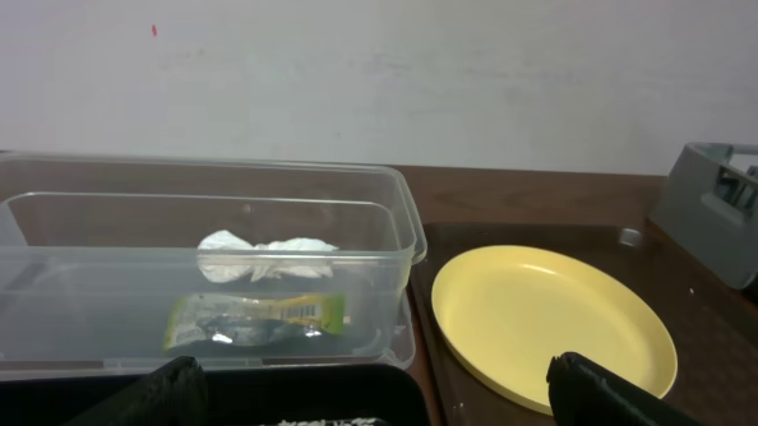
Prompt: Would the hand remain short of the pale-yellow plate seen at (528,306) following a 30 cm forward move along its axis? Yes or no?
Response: No

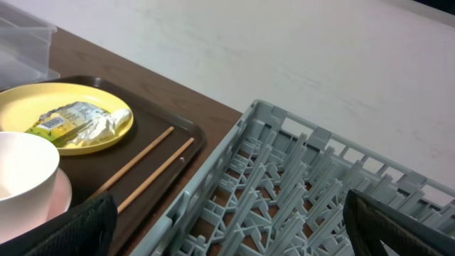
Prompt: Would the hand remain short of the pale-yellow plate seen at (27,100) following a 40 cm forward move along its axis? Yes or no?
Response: No

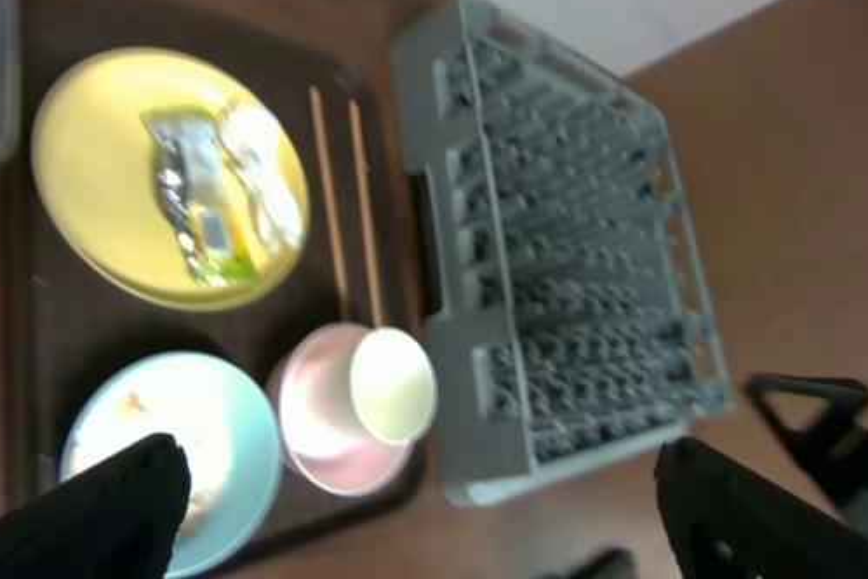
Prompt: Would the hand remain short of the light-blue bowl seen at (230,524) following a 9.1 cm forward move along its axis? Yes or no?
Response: Yes

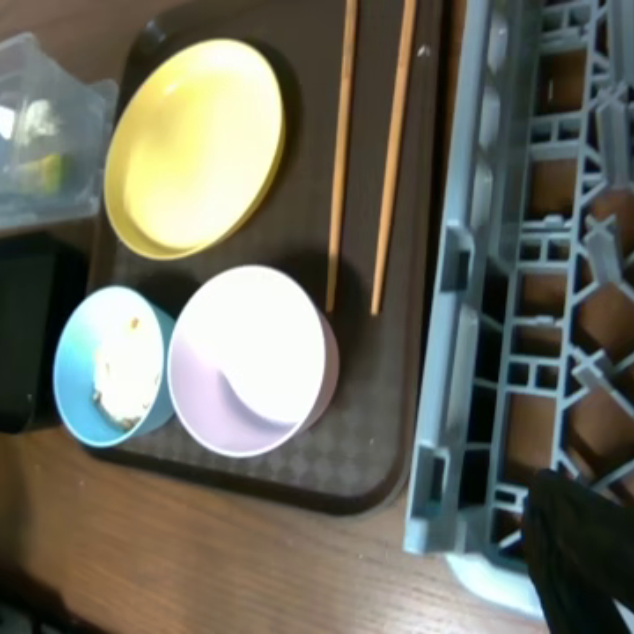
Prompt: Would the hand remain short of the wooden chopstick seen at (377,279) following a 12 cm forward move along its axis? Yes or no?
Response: Yes

